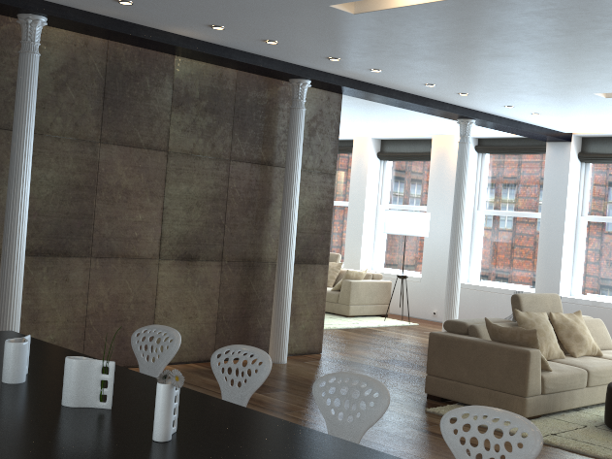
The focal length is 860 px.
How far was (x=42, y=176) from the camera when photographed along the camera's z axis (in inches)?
280

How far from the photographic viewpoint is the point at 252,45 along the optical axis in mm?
7673

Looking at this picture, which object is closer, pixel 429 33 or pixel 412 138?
pixel 429 33

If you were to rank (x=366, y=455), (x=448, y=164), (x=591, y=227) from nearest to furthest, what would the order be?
(x=366, y=455), (x=591, y=227), (x=448, y=164)

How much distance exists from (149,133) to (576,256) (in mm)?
7285

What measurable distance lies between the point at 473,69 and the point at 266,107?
2139 millimetres

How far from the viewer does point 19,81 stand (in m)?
6.66

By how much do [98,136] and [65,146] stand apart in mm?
330

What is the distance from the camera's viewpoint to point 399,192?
49.4 ft

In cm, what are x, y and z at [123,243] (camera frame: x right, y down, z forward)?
(-164, 12, 771)

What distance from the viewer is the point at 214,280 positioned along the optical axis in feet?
27.8

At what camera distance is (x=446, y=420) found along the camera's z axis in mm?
3308

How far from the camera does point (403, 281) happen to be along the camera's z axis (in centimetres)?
1440

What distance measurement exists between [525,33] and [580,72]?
156 centimetres

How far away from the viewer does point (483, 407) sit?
3.28 metres

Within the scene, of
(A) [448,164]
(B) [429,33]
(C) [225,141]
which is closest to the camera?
(B) [429,33]

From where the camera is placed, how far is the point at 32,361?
13.0 ft

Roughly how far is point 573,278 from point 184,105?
23.1 ft

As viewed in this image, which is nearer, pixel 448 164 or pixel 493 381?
pixel 493 381

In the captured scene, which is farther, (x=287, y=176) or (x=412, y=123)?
(x=412, y=123)

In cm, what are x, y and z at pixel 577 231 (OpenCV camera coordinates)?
(396, 3, 1259)

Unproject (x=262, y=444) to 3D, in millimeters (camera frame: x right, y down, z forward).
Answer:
(-144, 709, 2843)

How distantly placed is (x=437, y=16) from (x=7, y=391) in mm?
4112
